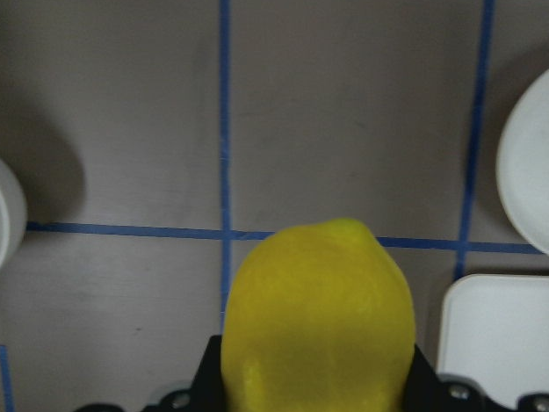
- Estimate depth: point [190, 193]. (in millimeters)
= 406
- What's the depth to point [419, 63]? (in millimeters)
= 373
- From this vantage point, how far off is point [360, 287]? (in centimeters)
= 13.2
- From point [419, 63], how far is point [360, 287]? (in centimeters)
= 30.6
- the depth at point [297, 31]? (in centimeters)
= 37.0
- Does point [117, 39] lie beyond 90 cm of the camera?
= no
